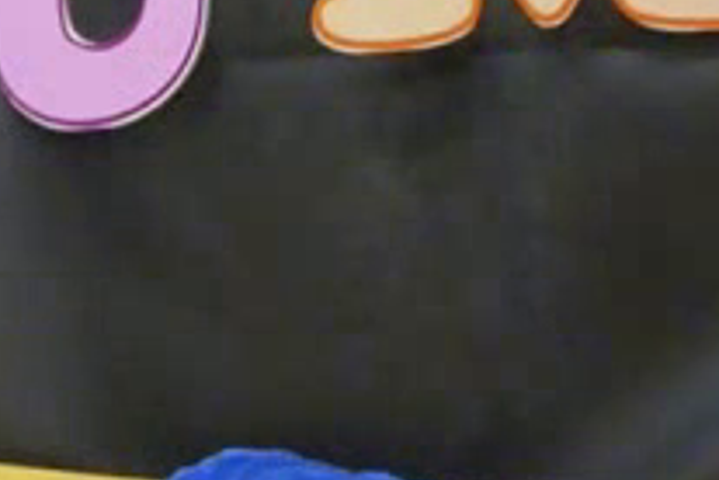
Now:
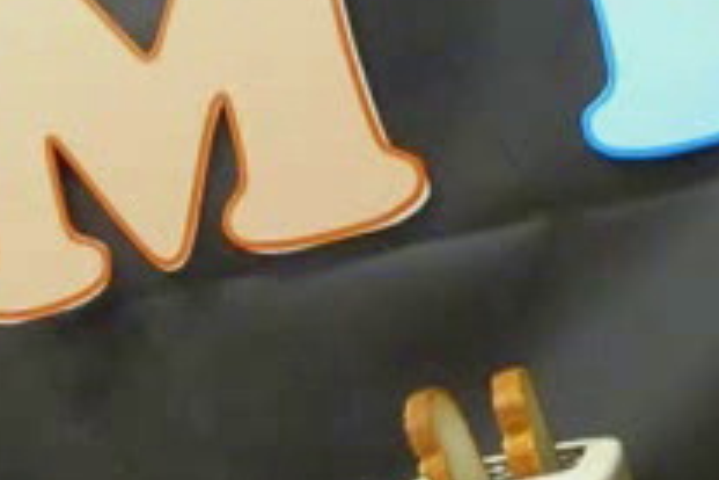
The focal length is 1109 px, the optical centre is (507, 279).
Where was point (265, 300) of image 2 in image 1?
[639, 79]
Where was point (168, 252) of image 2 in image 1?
[547, 7]
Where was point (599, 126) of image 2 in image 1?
out of view
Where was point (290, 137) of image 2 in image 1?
out of view
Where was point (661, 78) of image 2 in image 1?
out of view
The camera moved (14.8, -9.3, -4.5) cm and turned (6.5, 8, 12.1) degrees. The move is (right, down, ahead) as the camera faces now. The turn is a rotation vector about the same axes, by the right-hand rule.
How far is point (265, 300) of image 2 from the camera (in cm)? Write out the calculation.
Same point in image 1: (639, 79)
Lens distortion: too large to triangulate
Estimated depth ≈ 83.4 cm
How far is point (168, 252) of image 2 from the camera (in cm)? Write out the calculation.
Same point in image 1: (547, 7)
Lens distortion: too large to triangulate
Estimated depth ≈ 84.1 cm
